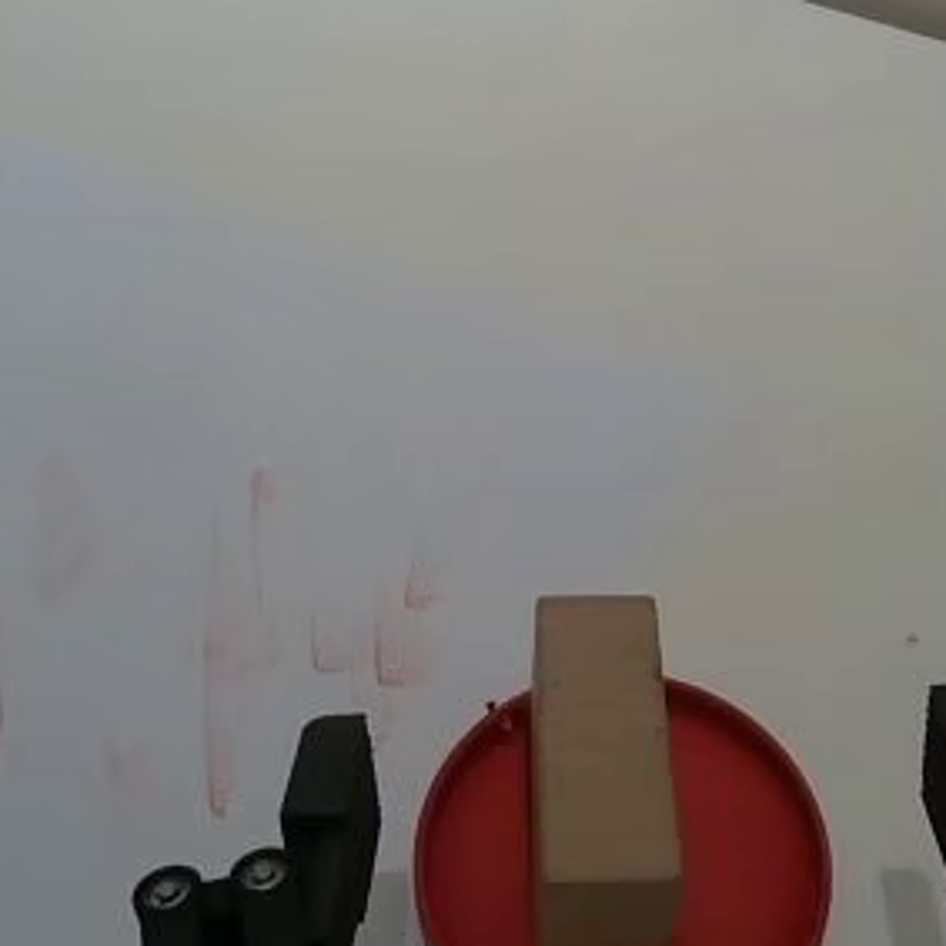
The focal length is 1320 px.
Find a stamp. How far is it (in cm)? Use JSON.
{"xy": [603, 777], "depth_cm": 17.8}
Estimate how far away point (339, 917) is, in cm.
14.7
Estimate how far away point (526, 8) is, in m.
0.39
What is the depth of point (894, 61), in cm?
38.6
